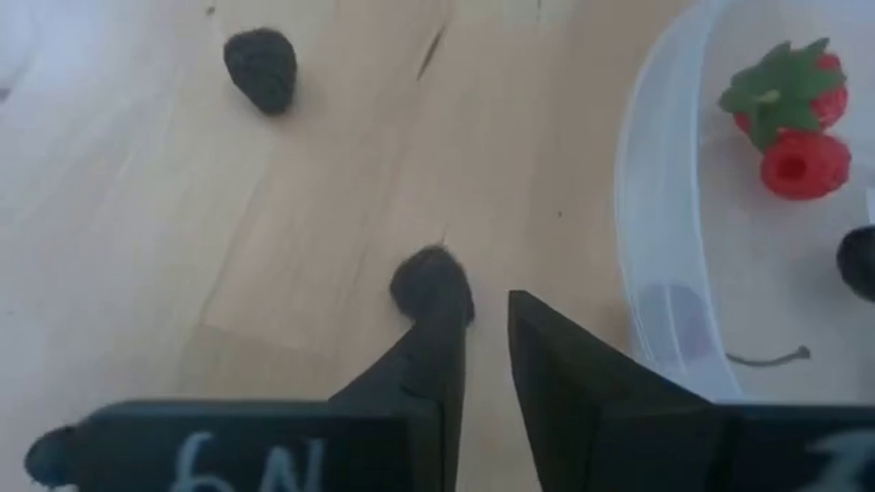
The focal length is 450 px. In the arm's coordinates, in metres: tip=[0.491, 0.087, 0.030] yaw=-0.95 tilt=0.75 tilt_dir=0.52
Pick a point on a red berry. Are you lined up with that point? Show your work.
Red berry: at (807, 161)
Going straight down, the gripper lands at: (461, 344)
Offset right in the picture ≈ 0.114 m
Offset up in the picture ≈ 0.058 m
Picture right, in the arm's axes = (cos(yaw), sin(yaw)) = (cos(-0.95), sin(-0.95)) = (0.582, -0.813)
Picture up, in the arm's axes = (-sin(yaw), cos(yaw)) = (0.813, 0.582)
Move = offset right * picture right + offset up * picture up = 0.114 * (0.582, -0.813) + 0.058 * (0.813, 0.582) = (0.114, -0.059) m
Goal = tip + move = (0.491, 0.087) + (0.114, -0.059) = (0.605, 0.028) m
Distance to move = sqrt(0.114^2 + (-0.059)^2) = 0.128 m
Lined up (within 0.02 m)? 0.128 >= 0.02, so no
